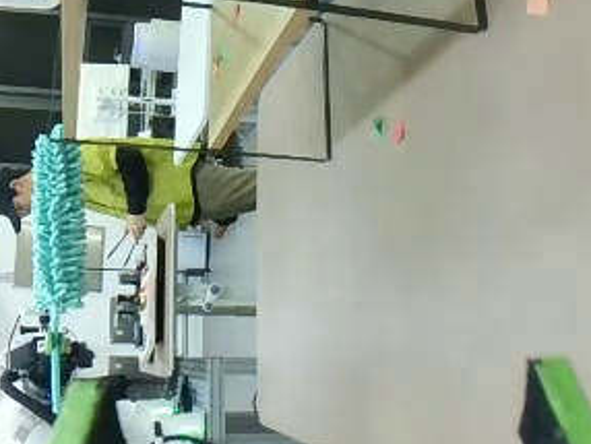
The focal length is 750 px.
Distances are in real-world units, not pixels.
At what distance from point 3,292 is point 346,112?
457.3cm

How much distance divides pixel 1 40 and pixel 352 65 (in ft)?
16.161

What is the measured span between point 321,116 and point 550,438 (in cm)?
91.3

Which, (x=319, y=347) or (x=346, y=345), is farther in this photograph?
(x=319, y=347)

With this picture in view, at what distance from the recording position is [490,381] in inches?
22.32

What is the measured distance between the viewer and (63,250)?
101.8cm

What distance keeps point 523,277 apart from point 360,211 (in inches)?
13.45

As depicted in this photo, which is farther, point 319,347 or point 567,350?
point 319,347

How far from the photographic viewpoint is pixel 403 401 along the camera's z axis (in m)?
0.722

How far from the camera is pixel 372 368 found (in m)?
0.805

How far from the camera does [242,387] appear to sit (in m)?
2.797

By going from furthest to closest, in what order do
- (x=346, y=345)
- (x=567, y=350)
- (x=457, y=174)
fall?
(x=346, y=345), (x=457, y=174), (x=567, y=350)

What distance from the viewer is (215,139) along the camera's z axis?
0.867 meters

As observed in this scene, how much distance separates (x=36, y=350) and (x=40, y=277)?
0.173 meters

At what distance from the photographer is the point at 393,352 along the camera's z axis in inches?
29.64

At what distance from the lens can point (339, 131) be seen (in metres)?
0.935

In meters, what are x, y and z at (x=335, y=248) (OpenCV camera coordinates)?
(0.051, 0.034, 0.933)

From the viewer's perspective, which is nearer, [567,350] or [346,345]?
[567,350]

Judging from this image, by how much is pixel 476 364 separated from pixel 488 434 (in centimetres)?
6.0

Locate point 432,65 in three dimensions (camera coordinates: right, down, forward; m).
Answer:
(0.131, -0.148, 0.684)

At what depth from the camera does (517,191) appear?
545 mm

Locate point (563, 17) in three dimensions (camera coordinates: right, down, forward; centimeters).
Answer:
(19.0, -14.3, 48.7)

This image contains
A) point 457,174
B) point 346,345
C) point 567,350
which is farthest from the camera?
point 346,345
